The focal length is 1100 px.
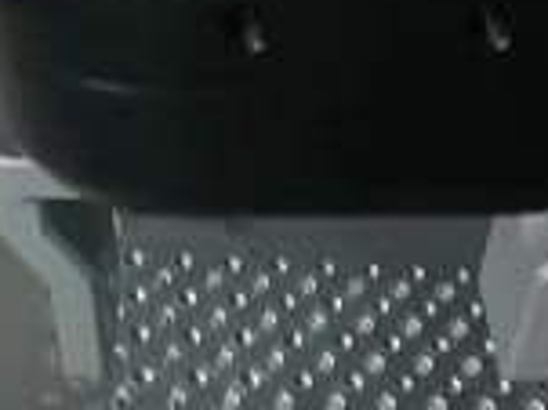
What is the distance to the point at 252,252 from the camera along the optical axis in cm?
45.4

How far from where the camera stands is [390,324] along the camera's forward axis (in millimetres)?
439

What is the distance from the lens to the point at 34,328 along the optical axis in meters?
0.400

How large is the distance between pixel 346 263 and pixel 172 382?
4.10 inches

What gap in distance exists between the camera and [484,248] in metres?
0.486

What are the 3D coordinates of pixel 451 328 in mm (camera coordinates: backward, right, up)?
(-450, 72, -50)

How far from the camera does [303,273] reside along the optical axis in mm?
452

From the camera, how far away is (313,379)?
1.345 ft

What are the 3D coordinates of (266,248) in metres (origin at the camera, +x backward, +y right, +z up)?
(-0.458, -0.003, -0.018)

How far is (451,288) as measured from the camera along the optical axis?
46.3 centimetres

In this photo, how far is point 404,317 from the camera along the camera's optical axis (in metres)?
0.445

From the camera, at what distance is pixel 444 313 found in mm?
450

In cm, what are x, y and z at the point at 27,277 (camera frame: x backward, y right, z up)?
(-41.8, -9.5, -2.8)
